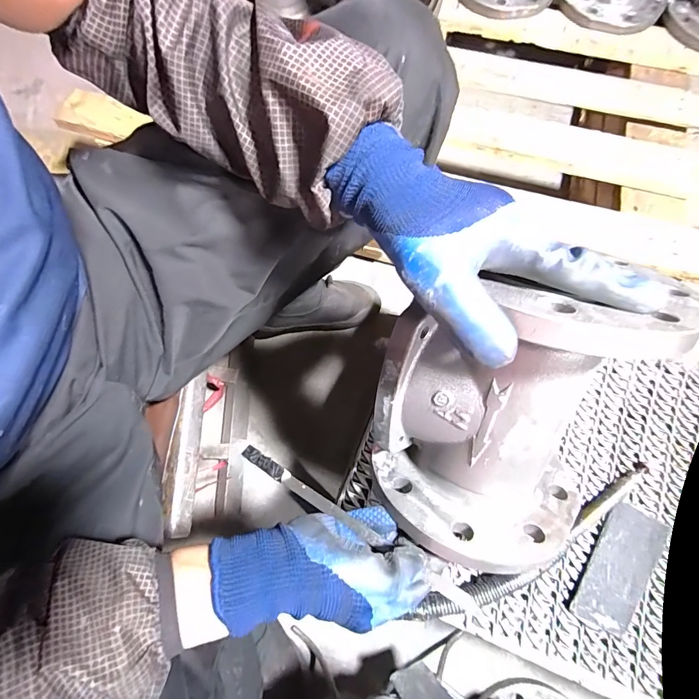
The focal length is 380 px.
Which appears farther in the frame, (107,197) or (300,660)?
(300,660)

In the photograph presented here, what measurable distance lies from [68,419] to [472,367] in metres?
0.297

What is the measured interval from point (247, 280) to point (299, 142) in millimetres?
147

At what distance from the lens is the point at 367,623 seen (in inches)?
10.70

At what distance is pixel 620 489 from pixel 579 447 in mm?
57

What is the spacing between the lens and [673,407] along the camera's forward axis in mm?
475

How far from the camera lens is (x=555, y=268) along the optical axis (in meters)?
0.208

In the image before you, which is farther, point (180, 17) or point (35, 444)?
point (35, 444)

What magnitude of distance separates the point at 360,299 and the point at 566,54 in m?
0.593

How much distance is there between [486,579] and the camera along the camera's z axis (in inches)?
15.53

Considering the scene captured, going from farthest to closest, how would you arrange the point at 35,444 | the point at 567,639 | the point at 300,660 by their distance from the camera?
the point at 300,660, the point at 567,639, the point at 35,444

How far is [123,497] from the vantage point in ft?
1.081

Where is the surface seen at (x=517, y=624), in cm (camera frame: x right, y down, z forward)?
(17.6, 28.9, 40.3)

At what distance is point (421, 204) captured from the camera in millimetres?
211

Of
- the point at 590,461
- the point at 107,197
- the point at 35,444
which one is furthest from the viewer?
the point at 590,461

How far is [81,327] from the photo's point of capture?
0.289 m

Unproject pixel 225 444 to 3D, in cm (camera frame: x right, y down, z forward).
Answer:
(-19.9, 15.3, 61.6)

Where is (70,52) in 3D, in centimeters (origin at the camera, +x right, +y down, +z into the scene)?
(-16.3, -17.4, 22.4)

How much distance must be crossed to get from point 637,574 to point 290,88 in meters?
0.552

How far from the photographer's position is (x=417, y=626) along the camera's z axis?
0.588 m

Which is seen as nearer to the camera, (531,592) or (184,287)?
(184,287)

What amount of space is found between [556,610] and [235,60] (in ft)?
1.852

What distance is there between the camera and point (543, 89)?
0.669 meters
